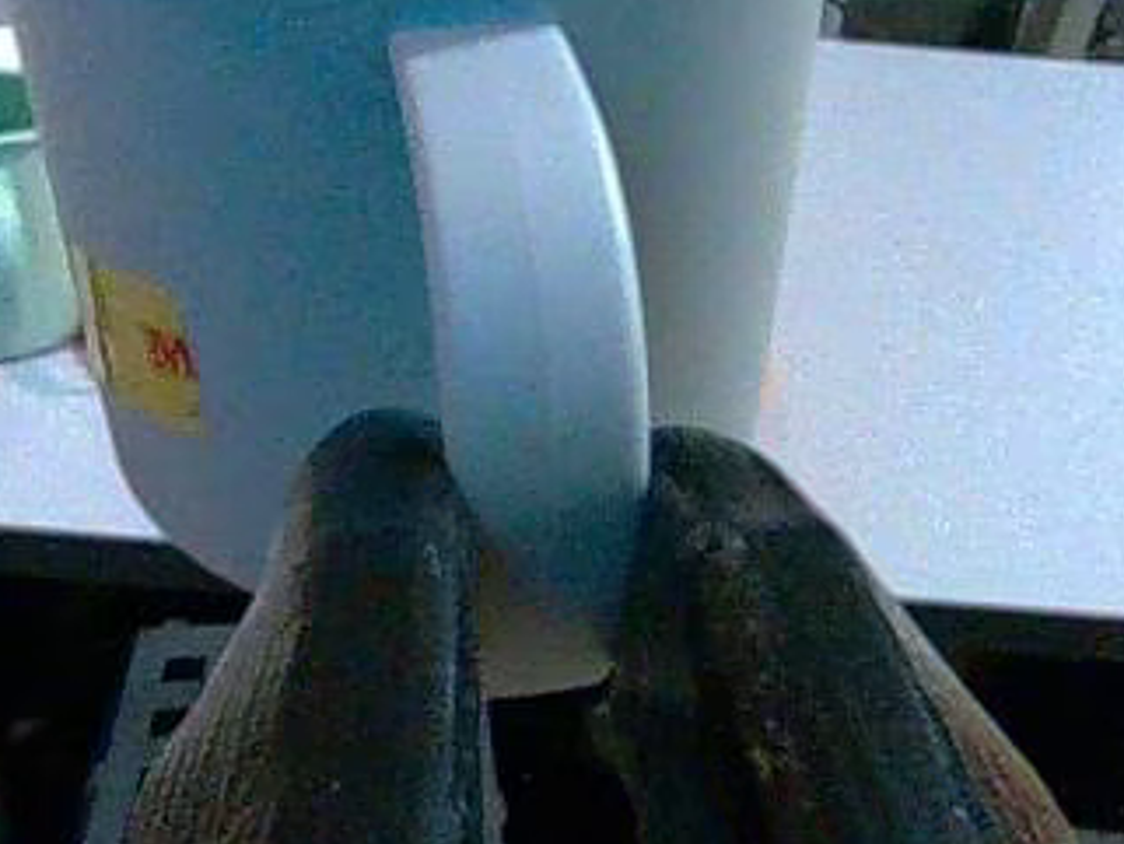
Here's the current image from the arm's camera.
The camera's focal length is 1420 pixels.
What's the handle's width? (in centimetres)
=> Around 1.3 cm, I'd say.
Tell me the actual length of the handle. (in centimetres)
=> Best guess, 3.8 cm.
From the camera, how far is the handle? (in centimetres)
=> It's roughly 8.3 cm from the lens.
